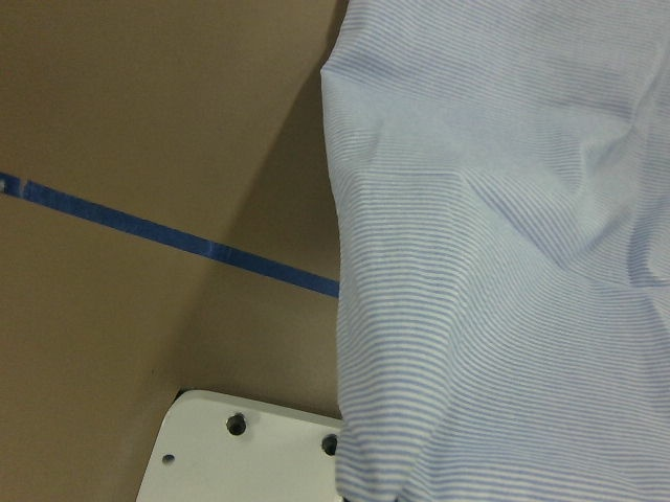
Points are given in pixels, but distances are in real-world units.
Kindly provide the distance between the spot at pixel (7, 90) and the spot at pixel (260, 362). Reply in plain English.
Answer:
I'd say 7.6 inches.
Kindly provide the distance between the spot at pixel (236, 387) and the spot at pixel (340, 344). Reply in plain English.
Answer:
I'd say 4.7 inches.
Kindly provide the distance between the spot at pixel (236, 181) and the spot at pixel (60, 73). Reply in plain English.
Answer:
I'd say 4.0 inches.
